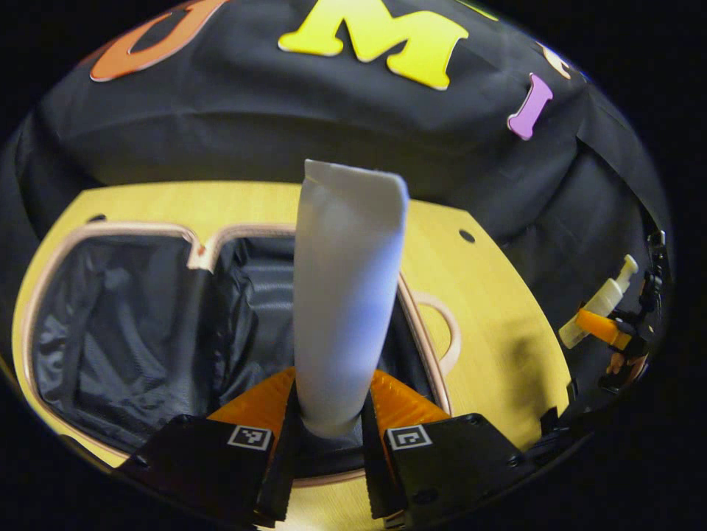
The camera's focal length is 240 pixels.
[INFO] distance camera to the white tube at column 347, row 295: 0.065 m
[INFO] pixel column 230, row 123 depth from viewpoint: 0.294 m
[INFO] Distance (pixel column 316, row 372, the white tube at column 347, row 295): 0.041 m
